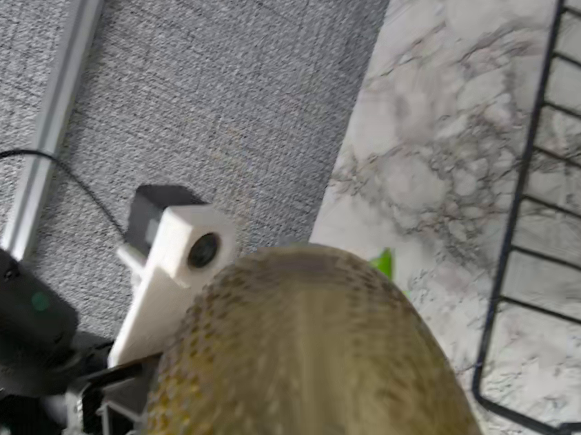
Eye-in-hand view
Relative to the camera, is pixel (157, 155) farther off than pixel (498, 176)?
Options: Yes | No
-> Yes
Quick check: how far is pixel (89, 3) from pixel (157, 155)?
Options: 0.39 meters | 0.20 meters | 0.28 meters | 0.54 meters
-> 0.20 meters
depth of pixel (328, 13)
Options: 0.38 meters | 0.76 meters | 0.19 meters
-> 0.76 meters
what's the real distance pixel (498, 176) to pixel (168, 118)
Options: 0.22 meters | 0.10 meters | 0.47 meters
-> 0.47 meters
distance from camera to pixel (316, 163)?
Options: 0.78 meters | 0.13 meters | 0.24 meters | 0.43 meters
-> 0.78 meters
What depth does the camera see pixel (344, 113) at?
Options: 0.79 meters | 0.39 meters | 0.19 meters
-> 0.79 meters
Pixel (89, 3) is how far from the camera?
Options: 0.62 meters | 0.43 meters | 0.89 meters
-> 0.62 meters
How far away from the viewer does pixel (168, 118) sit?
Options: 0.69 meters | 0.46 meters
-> 0.69 meters
